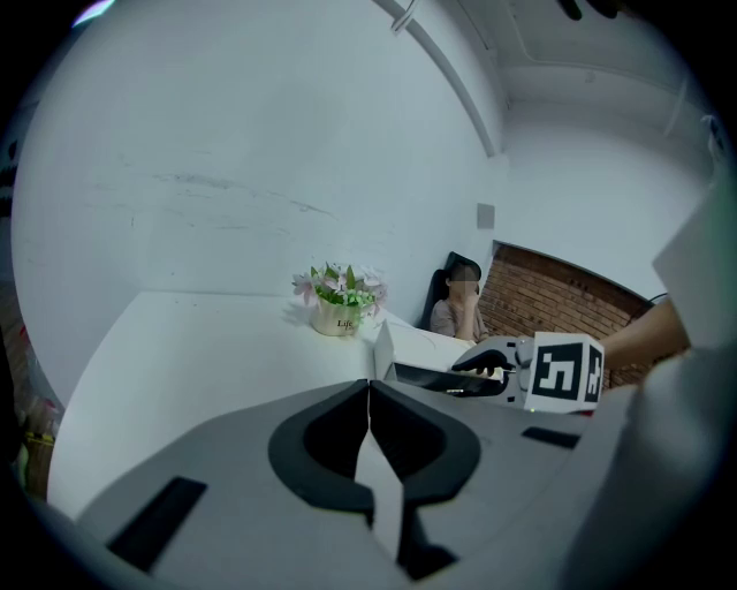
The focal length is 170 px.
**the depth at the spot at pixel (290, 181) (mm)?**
Around 415 millimeters.

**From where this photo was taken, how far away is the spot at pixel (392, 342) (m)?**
Around 0.310 meters.

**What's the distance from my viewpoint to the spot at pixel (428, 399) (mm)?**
Around 80 millimeters.

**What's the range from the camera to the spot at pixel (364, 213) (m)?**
Around 0.611 meters.

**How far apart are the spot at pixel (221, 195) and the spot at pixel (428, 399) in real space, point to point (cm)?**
Around 55.1 centimeters.

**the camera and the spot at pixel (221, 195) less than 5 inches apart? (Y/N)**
N.

